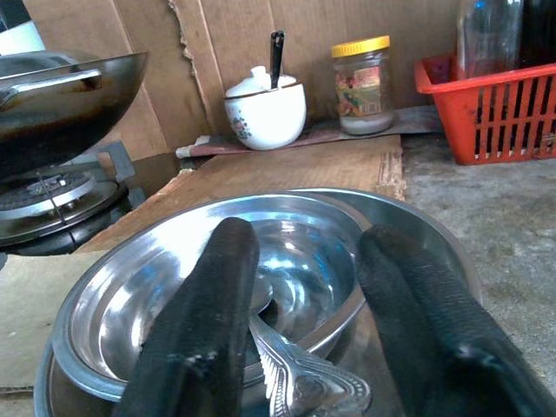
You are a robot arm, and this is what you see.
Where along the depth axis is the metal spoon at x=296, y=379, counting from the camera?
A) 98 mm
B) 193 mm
A
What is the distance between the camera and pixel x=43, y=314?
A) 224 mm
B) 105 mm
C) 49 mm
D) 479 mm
A
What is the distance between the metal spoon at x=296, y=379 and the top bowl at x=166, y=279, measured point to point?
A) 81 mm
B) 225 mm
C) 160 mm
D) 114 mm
D
